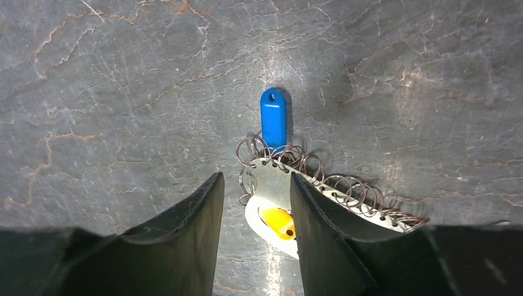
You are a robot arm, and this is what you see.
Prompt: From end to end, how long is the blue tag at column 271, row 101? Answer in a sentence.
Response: The actual length of the blue tag at column 271, row 101 is close to 1.7 inches.

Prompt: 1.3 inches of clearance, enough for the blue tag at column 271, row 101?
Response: yes

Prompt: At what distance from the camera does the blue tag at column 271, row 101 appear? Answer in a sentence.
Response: The estimated depth of the blue tag at column 271, row 101 from the camera is 7.5 inches.

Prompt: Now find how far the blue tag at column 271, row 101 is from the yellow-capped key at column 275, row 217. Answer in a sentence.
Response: In the real scene, the yellow-capped key at column 275, row 217 and the blue tag at column 271, row 101 are separated by 3.9 inches, point to point.

